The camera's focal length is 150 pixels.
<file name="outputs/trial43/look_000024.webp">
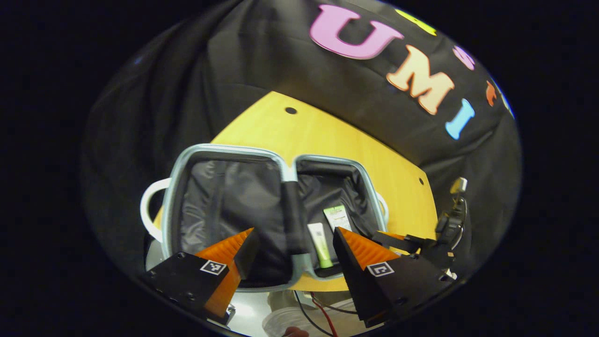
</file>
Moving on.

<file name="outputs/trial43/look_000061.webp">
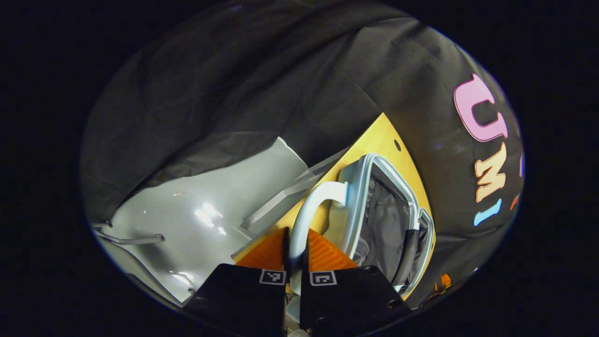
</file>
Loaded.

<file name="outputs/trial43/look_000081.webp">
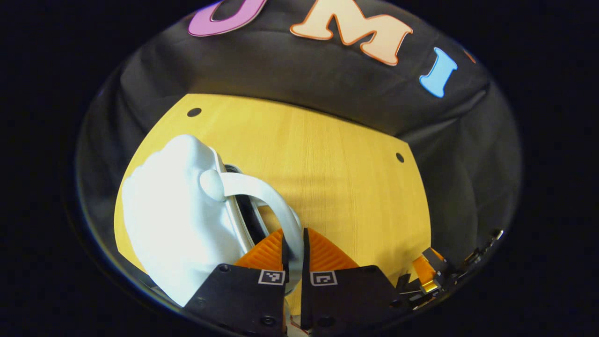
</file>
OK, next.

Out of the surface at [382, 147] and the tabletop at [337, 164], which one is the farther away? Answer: The surface at [382, 147].
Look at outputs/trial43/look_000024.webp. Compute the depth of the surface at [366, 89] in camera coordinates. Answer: 48.5 centimeters.
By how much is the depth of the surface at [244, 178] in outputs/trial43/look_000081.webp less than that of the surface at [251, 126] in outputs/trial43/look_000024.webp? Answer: 29.7 centimeters.
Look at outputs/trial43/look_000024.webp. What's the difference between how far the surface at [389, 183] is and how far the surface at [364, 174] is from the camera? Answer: 14.7 centimeters.
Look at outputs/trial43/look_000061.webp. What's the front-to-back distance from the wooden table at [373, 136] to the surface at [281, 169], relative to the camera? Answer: 63.9 centimeters.
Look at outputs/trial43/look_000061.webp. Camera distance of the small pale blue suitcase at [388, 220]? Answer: 21.5 centimeters.
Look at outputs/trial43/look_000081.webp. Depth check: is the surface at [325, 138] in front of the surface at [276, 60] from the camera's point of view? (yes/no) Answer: No.
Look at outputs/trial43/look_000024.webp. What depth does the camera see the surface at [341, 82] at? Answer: 49.4 centimeters.
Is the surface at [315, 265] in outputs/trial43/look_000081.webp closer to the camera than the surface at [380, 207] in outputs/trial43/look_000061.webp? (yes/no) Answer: Yes.
